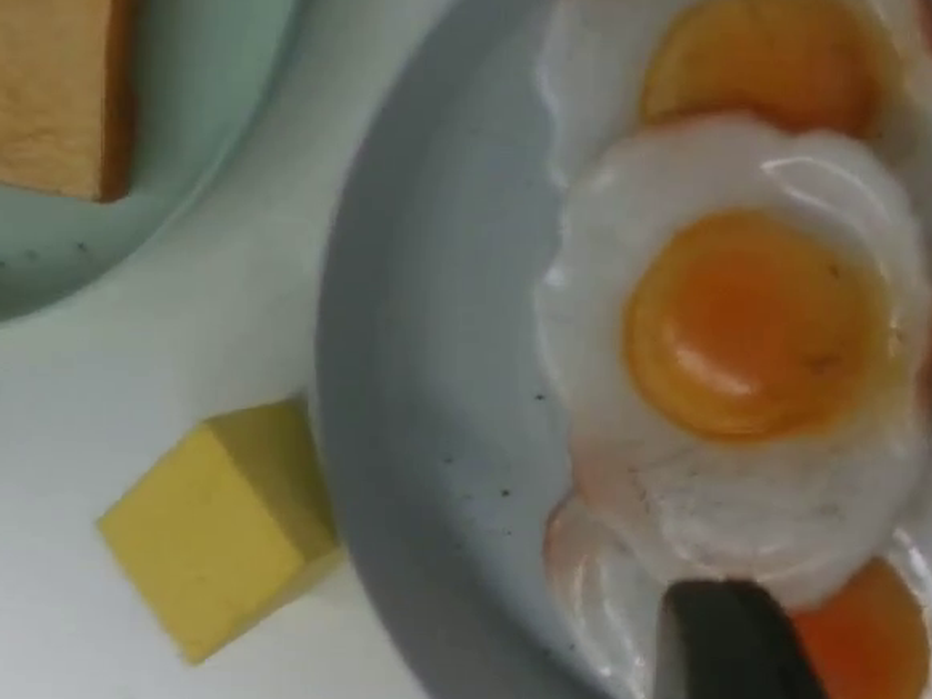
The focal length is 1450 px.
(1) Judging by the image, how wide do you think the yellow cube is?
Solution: About 4.3 cm.
